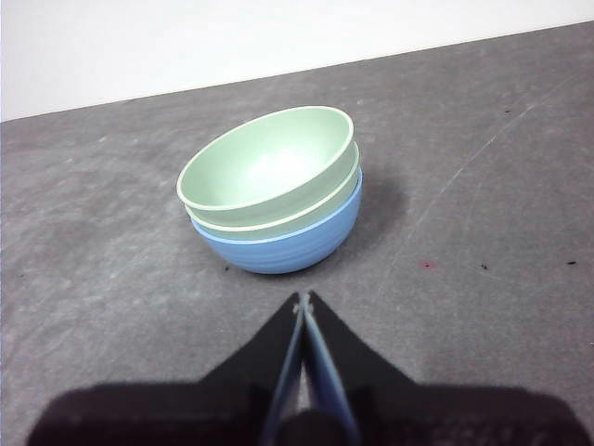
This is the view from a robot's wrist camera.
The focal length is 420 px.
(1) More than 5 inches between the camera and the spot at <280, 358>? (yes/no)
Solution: no
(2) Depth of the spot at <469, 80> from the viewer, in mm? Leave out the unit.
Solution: 544
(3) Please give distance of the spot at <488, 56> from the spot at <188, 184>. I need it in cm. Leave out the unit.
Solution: 49.2
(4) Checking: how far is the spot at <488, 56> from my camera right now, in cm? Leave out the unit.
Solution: 59.5
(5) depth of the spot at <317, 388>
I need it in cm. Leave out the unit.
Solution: 10.3
